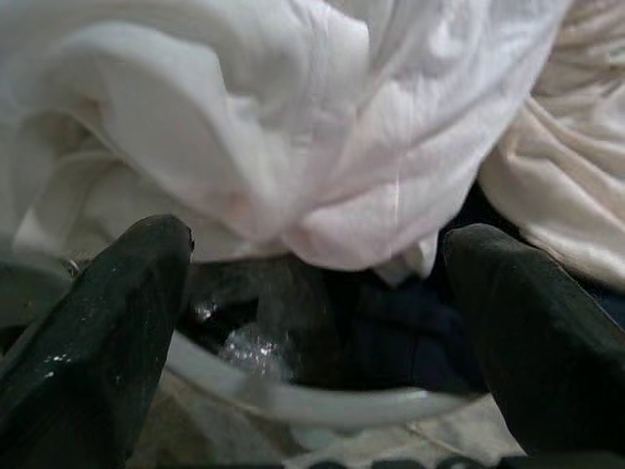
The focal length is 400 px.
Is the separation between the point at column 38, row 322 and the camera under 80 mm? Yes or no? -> Yes
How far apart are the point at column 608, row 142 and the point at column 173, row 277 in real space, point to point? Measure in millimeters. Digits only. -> 217
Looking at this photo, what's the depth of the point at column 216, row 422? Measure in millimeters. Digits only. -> 744
